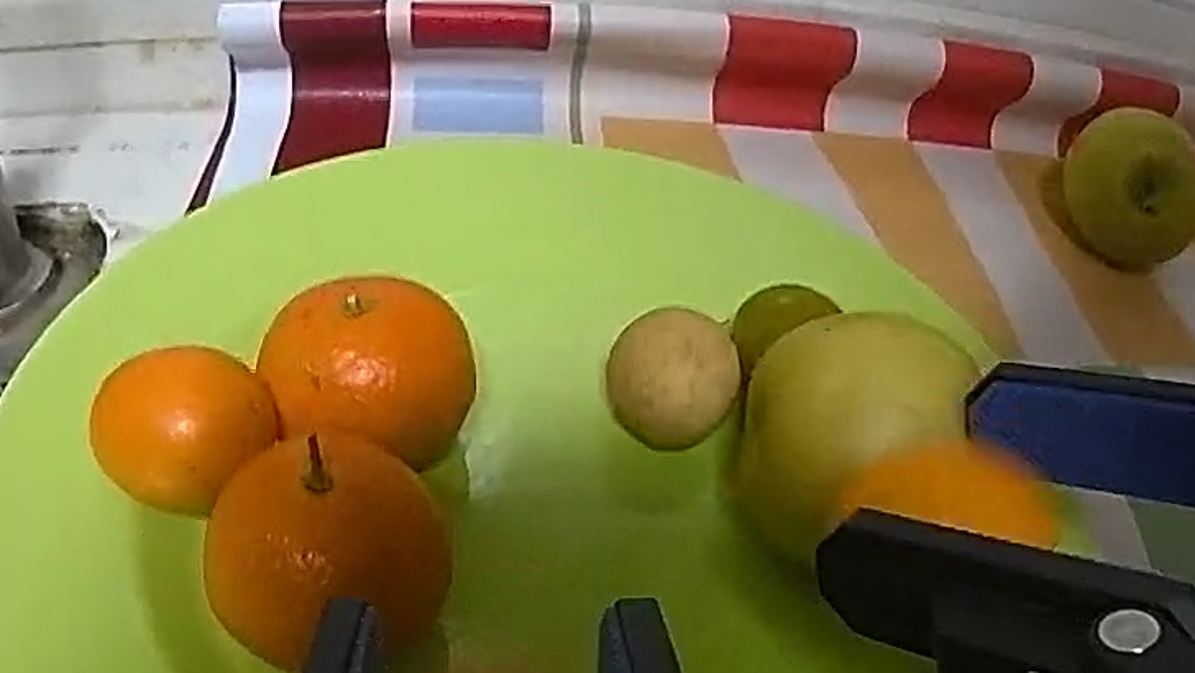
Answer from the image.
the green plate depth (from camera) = 15.4 centimeters
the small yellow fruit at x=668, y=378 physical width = 2.8 centimeters
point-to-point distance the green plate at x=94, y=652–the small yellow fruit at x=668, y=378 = 11.8 centimeters
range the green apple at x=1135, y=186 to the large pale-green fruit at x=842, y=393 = 17.0 centimeters
